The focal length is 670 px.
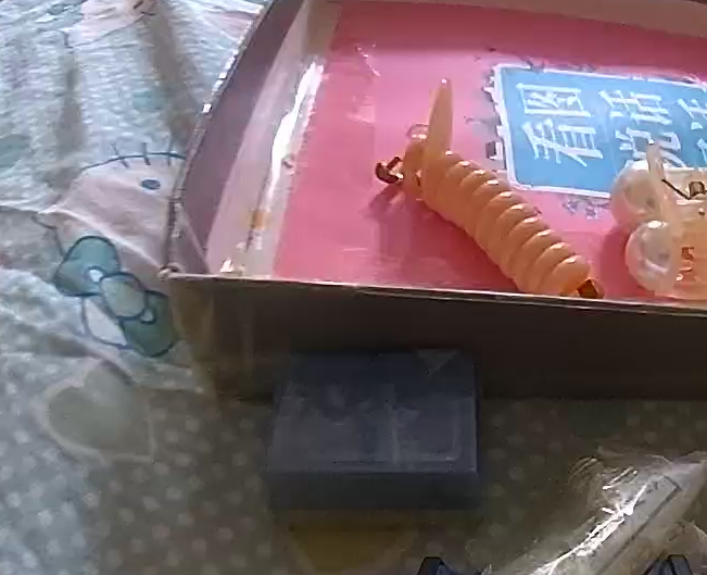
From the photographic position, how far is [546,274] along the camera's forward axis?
0.160 metres

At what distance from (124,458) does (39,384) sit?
0.034 metres

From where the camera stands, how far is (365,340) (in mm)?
135

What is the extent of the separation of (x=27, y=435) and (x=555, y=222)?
0.156m

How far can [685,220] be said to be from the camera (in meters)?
0.159

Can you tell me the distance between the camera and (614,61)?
0.866 feet

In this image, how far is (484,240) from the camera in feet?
0.575

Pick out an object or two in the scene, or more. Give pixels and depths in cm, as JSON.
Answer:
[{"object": "tray", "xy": [639, 367], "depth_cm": 13.7}, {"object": "white packet", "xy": [584, 563], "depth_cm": 9.5}]

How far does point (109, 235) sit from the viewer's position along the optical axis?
7.60 inches

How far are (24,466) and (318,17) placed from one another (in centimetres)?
21.6

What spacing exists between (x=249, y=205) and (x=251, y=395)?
0.063 meters

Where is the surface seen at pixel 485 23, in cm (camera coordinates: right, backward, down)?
(5.2, -28.4, -12.1)

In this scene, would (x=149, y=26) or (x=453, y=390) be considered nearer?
(x=453, y=390)

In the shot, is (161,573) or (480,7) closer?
(161,573)

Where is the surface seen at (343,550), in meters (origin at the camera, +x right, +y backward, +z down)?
(-0.004, -0.129, 0.052)

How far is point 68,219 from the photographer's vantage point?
0.200 meters

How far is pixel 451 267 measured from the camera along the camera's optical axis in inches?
7.09

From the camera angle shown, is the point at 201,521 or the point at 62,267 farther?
the point at 62,267
